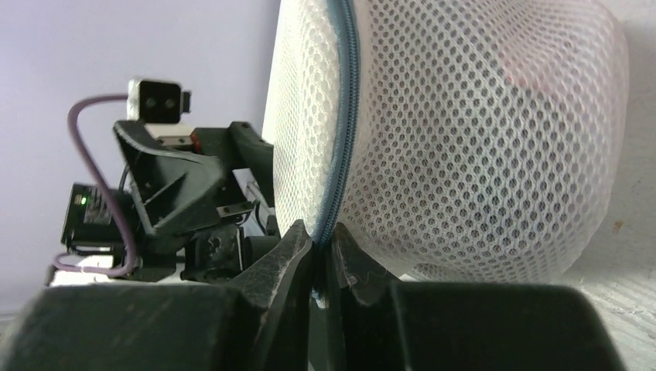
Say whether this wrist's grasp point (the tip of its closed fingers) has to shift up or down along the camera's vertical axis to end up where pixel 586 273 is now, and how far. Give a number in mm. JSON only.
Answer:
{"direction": "down", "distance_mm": 28}

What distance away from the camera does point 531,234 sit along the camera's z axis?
13.8 cm

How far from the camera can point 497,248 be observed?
14.2 cm

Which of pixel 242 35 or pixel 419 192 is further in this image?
pixel 242 35

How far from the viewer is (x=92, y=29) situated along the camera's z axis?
58.6 cm

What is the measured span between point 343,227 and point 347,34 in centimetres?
7.3

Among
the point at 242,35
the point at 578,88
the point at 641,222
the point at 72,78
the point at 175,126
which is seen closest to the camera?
the point at 578,88

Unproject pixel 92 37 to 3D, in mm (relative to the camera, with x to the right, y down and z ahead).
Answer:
(-414, -262, 589)

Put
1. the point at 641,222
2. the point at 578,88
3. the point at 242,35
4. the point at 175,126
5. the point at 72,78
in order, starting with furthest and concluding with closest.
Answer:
the point at 242,35, the point at 72,78, the point at 175,126, the point at 641,222, the point at 578,88

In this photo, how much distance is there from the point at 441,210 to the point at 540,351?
4.65 inches

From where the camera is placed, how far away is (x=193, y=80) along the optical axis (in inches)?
26.59

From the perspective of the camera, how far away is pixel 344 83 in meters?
0.127

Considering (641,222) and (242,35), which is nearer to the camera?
(641,222)

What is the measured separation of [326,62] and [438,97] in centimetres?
4.9

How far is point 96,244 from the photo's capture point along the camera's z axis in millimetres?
307

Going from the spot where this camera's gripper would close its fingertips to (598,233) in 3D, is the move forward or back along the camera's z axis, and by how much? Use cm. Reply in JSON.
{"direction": "forward", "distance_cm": 2.0}

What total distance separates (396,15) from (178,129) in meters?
0.232

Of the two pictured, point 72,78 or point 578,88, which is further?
point 72,78

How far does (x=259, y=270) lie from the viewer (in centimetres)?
8.7

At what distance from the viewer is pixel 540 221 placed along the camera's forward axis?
136 millimetres

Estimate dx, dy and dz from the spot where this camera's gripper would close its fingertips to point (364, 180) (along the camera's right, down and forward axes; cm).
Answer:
(2.0, -2.0, -0.1)

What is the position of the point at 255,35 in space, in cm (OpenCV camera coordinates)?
(-14.6, -31.3, 70.0)

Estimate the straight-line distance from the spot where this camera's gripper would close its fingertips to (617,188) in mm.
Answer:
148

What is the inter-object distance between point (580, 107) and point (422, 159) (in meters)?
0.063

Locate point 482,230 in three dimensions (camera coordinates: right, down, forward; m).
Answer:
(0.066, 0.019, 0.141)

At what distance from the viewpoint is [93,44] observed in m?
0.592
